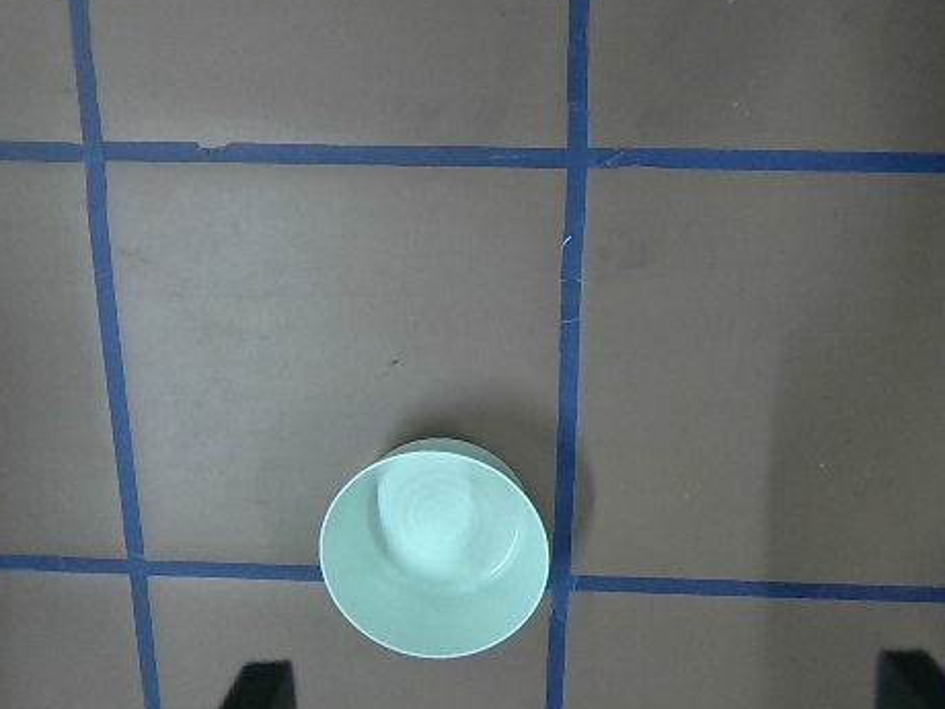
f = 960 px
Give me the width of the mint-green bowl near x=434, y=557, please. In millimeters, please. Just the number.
113
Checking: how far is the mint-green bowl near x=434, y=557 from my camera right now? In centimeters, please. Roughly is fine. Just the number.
54
